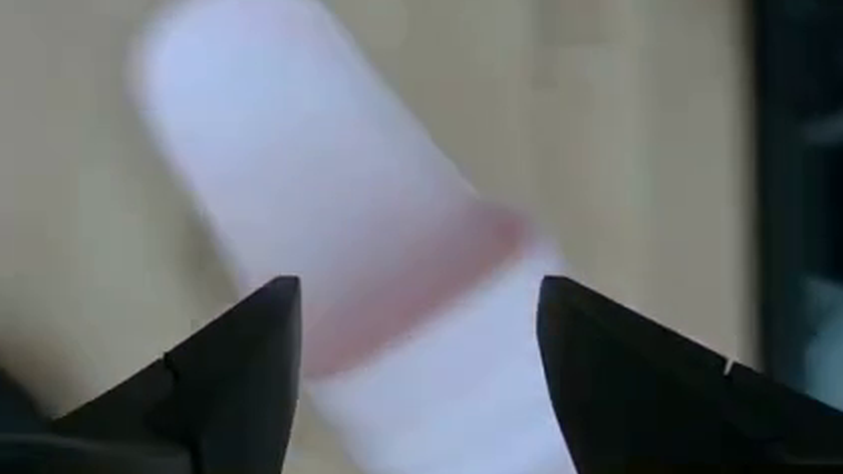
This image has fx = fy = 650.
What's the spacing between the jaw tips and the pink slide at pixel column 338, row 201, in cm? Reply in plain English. The separation between the fingertips and the pink slide at pixel column 338, row 201 measures 15.0 centimetres.
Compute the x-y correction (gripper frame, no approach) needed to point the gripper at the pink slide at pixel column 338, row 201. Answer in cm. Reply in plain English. To line the gripper up with the pink slide at pixel column 338, row 201 in its own frame, it should move 1.2 centimetres to the left and 3.8 centimetres down.
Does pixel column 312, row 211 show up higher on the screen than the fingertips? Yes.
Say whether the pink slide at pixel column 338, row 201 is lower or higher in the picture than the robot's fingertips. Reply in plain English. In the picture, the pink slide at pixel column 338, row 201 appears higher than the robot's fingertips.
